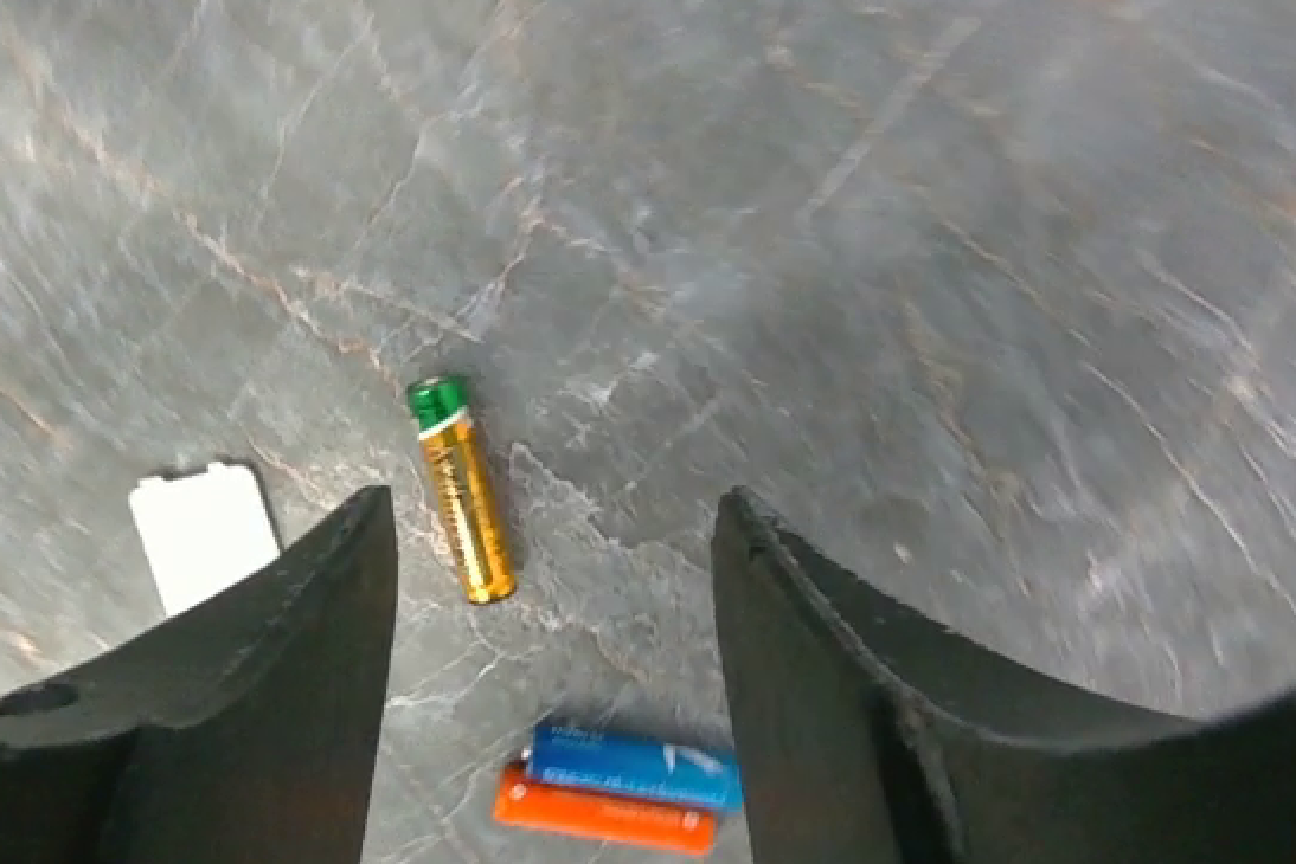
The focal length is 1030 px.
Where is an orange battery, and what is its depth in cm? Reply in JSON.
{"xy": [531, 806], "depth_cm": 19.8}
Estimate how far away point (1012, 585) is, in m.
0.197
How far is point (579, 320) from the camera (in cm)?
18.6
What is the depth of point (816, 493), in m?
0.193
